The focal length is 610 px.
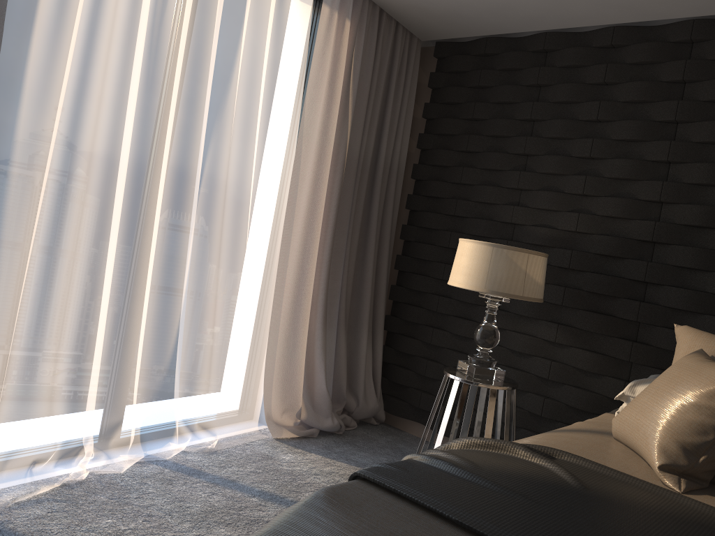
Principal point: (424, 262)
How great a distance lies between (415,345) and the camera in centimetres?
382

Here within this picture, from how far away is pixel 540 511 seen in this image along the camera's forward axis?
4.43 feet

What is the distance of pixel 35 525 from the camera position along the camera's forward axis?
81.0 inches

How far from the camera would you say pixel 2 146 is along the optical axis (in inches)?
79.8

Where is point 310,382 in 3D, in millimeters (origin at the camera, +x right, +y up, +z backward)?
(-651, -682, -3484)

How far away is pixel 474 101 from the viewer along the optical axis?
12.4 ft

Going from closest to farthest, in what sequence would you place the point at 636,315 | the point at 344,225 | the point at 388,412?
the point at 636,315 < the point at 344,225 < the point at 388,412

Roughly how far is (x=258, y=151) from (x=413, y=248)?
123 cm

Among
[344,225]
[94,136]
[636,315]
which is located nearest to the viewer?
[94,136]

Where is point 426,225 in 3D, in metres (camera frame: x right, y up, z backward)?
(0.01, 0.23, -3.85)

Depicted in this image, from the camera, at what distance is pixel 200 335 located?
2.87m

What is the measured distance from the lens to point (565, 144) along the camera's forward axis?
3365 mm

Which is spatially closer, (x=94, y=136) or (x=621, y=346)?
(x=94, y=136)

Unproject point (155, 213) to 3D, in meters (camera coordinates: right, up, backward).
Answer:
(-1.10, 0.20, -2.50)

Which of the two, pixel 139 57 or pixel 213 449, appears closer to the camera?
pixel 139 57

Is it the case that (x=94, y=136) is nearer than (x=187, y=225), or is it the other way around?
(x=94, y=136)

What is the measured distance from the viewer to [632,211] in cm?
307

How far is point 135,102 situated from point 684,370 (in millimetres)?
2193

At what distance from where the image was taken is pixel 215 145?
2780 millimetres

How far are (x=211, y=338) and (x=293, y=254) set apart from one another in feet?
2.10

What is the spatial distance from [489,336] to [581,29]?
1.82m

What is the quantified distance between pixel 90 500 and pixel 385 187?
2.32m

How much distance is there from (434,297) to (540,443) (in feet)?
5.93
